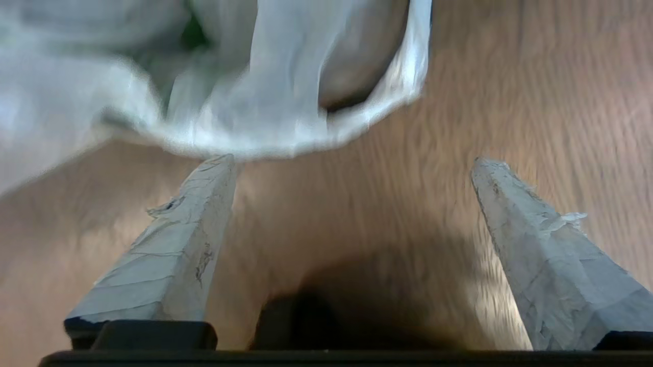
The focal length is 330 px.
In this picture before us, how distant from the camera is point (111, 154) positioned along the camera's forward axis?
0.567 meters

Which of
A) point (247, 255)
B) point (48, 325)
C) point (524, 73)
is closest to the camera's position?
point (524, 73)

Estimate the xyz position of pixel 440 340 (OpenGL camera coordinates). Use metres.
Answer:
(0.156, -0.219, -0.457)

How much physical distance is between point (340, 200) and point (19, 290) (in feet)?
2.606

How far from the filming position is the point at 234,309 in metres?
0.572

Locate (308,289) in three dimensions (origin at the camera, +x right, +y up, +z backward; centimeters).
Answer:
(-3.2, -16.4, -51.2)

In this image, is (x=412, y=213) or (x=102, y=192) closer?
(x=412, y=213)

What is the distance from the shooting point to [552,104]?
357 millimetres

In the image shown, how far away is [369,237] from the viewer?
45.8 cm

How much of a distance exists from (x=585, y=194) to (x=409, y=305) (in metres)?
0.255

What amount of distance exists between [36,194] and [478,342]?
2.745 feet

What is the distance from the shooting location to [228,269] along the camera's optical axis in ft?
1.812

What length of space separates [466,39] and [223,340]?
605mm

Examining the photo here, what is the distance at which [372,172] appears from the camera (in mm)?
435

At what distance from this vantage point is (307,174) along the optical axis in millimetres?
464

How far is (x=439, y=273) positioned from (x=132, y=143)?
0.524m

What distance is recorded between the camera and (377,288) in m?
0.474

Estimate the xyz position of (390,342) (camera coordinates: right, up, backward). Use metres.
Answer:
(0.091, -0.233, -0.483)

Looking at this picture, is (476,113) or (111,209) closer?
(476,113)

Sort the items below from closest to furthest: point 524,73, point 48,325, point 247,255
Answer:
point 524,73
point 247,255
point 48,325

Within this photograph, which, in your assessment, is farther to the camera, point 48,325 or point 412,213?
point 48,325

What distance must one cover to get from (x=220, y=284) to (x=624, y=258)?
22.24 inches

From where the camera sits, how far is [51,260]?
2.225 feet
